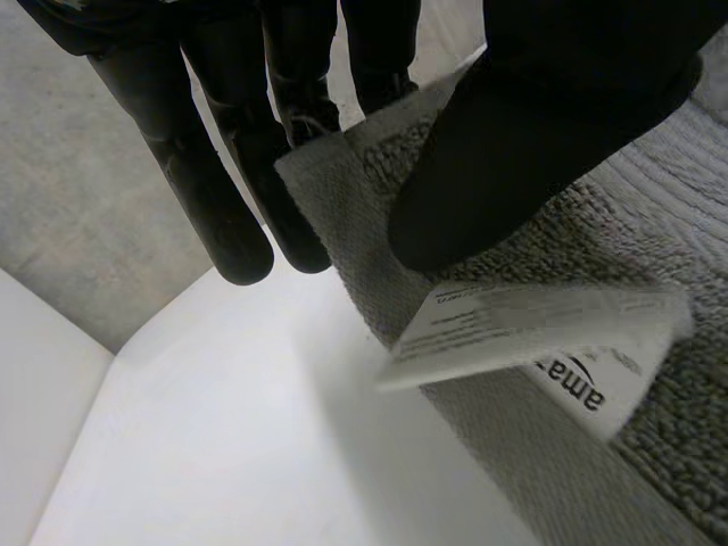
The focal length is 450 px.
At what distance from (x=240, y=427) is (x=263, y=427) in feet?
0.067

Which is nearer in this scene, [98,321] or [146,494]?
[146,494]

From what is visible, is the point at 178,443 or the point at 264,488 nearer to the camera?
the point at 264,488

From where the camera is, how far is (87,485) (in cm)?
30.9

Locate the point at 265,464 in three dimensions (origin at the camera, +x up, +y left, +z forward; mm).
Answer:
(-90, 47, 212)

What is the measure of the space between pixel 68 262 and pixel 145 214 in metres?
0.101

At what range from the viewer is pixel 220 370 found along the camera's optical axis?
317mm

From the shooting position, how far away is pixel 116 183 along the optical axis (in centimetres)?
49.4

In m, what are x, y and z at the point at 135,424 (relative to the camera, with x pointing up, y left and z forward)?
(-0.112, 0.173, 0.335)

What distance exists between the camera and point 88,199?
19.33 inches

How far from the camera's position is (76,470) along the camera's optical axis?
1.116 ft

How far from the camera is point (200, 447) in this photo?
0.256m

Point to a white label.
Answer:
(512, 324)

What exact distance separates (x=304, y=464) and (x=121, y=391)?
0.292 meters

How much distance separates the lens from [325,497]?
17.6 cm

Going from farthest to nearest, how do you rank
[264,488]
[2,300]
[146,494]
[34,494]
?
[2,300]
[34,494]
[146,494]
[264,488]

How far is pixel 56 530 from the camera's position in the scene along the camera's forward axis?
11.33 inches

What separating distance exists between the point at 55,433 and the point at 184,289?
21.4 centimetres
